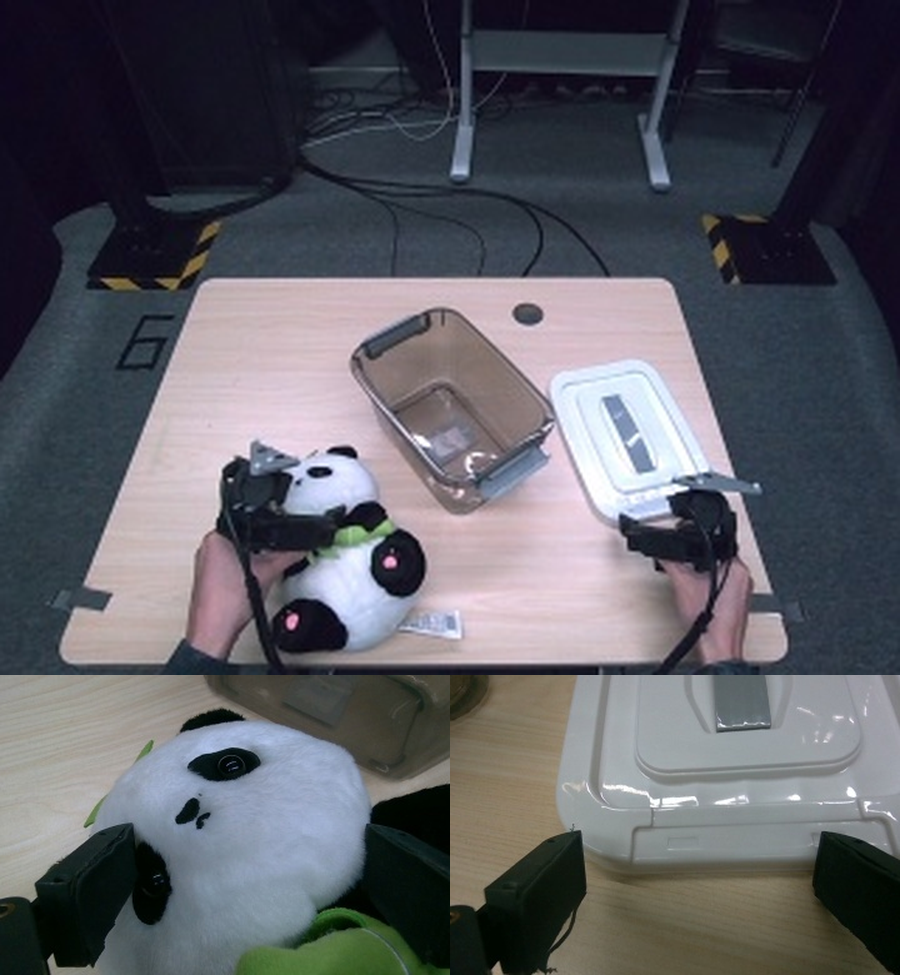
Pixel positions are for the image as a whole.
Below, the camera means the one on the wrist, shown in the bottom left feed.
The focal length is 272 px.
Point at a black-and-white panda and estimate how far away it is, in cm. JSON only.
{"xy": [241, 856], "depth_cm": 7.3}
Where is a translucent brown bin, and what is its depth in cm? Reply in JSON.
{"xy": [360, 719], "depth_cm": 23.9}
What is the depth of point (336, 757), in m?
0.095
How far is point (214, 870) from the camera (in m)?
0.074
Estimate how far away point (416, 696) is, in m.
0.253
